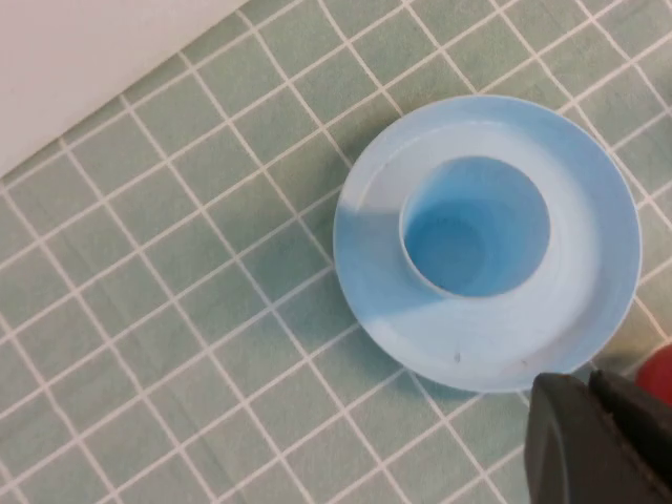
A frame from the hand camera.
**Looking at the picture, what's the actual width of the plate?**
About 19.8 centimetres, judging by the image.

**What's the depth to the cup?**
The cup sits about 42.1 centimetres away.

